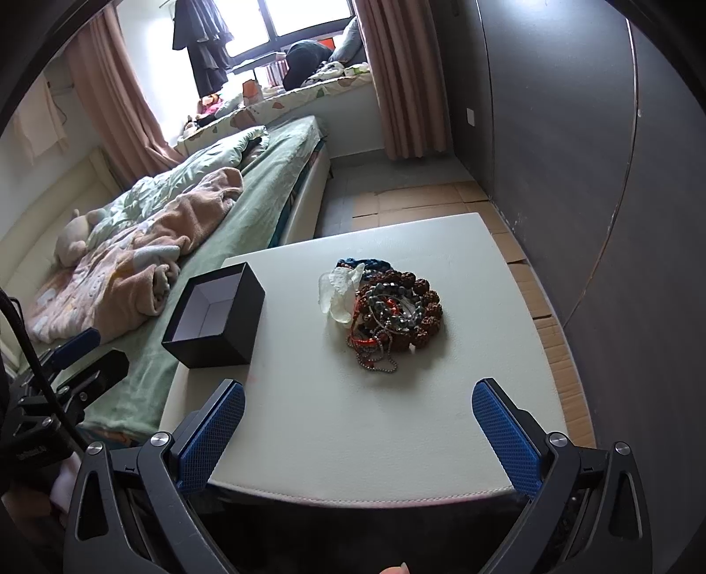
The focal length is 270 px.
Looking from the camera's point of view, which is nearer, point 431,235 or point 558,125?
point 431,235

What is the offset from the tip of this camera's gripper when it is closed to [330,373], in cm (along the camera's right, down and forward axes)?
(-2.8, 3.3, 13.9)

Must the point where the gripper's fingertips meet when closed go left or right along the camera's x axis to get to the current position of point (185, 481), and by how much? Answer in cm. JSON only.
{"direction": "left", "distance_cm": 5.1}

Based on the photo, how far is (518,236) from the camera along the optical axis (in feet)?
3.02

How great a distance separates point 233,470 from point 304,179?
1.13 metres

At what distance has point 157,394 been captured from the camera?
294 millimetres

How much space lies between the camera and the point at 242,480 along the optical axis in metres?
0.20

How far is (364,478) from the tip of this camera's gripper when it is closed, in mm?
123

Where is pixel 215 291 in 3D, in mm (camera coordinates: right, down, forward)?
(-209, -18, 362)

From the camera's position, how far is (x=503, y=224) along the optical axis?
1018 mm

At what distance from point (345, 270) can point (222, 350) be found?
169 millimetres

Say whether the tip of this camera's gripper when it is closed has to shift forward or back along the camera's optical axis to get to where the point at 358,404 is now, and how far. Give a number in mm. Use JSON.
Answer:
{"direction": "forward", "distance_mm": 110}

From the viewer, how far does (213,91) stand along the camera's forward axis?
1.51 m

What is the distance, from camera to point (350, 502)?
176 millimetres

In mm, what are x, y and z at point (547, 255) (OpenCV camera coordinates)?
(614, -156, 715)

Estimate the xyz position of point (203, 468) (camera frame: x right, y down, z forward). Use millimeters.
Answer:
(-50, 53, 66)

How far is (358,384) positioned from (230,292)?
235 mm

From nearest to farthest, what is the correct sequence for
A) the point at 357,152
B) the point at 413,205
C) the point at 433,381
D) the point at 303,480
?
the point at 303,480 < the point at 433,381 < the point at 413,205 < the point at 357,152

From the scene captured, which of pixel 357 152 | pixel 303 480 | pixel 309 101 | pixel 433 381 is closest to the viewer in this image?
pixel 303 480

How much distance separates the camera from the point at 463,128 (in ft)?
3.96

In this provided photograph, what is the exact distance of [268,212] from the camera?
679 mm

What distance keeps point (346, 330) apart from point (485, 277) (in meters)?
0.17

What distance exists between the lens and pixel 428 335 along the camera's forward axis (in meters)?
0.26

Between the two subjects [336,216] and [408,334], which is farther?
[336,216]

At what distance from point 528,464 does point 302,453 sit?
207mm

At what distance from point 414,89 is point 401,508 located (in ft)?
5.73
